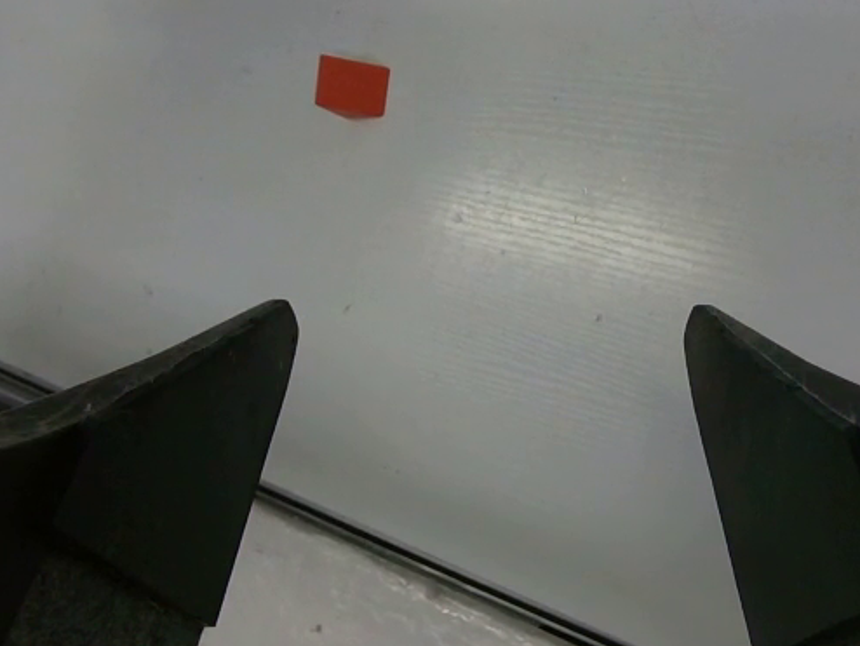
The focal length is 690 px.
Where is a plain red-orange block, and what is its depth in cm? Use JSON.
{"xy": [352, 87], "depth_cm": 38.3}
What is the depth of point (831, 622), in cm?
8.1
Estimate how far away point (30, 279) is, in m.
0.50
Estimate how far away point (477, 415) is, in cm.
34.2
